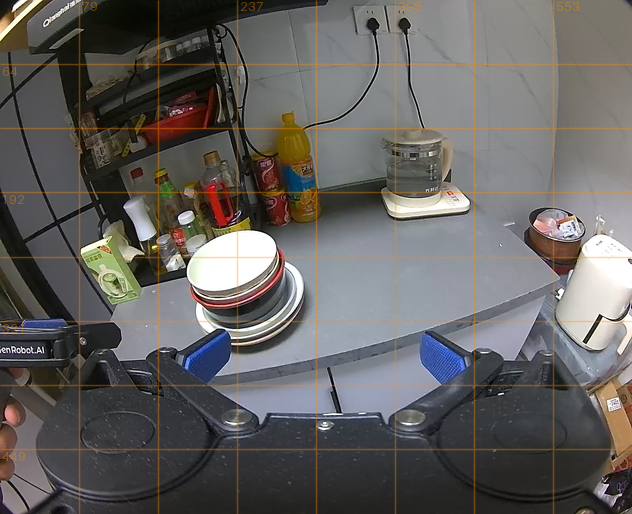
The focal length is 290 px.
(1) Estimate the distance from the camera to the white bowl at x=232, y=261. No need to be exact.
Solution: 445 mm
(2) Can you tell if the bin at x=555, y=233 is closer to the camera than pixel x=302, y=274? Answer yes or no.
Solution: no
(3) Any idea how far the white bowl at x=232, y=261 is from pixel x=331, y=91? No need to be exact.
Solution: 494 mm
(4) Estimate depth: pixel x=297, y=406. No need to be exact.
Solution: 531 mm
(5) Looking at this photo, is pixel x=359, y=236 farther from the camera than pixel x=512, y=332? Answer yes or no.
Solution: yes
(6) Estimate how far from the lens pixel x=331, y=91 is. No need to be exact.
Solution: 641 mm
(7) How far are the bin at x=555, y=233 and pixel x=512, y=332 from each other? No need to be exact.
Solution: 484 mm
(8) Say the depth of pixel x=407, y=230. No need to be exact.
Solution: 661 mm
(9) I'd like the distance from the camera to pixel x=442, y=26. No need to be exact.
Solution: 545 mm
